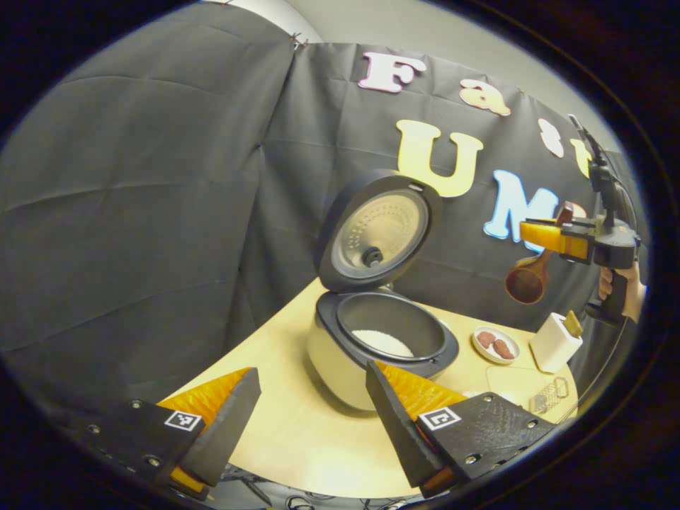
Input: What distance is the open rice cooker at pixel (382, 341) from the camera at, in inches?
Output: Somewhere near 18.5 inches.
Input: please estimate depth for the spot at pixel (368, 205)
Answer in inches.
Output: The depth is 13.3 inches.
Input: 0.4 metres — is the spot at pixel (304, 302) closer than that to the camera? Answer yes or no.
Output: No.
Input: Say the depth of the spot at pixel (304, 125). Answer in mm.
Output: Maybe 782 millimetres.
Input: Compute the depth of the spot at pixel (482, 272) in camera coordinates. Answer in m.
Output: The spot at pixel (482, 272) sits about 0.804 metres away.
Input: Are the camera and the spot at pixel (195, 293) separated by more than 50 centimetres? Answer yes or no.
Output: Yes.
